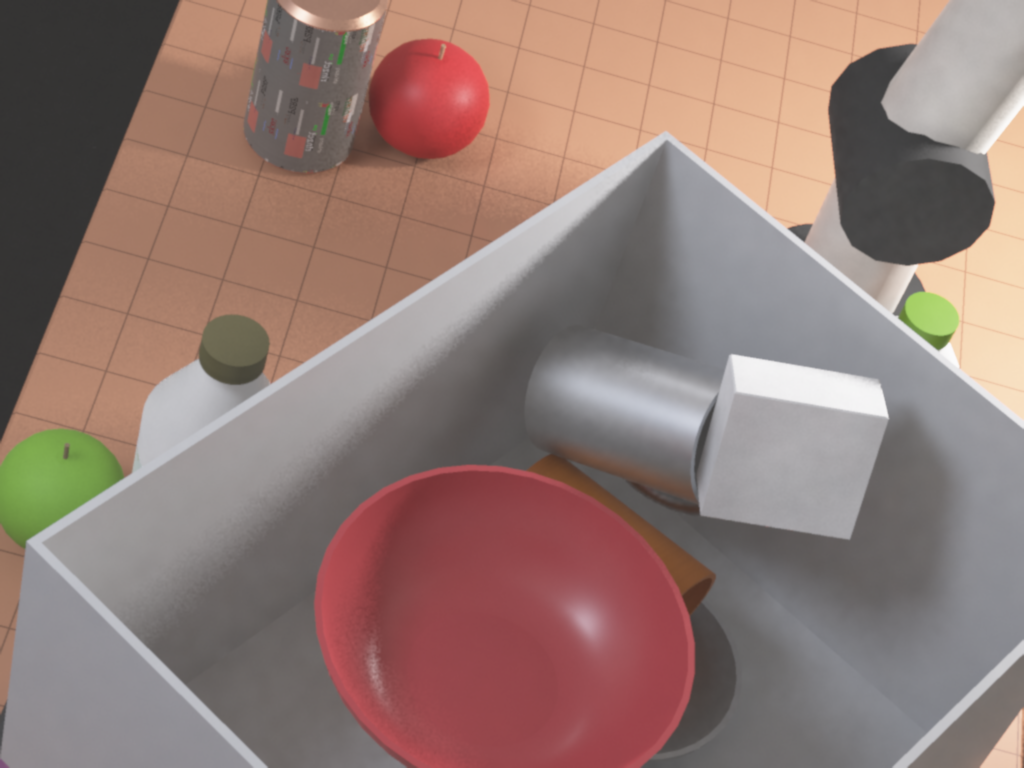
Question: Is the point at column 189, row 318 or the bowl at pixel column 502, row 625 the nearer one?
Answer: bowl at pixel column 502, row 625

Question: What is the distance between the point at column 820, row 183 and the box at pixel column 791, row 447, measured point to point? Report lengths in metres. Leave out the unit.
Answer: 0.44

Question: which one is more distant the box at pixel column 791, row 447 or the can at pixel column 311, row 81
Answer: can

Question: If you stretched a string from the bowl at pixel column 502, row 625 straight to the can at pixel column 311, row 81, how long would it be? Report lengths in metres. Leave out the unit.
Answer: 0.41

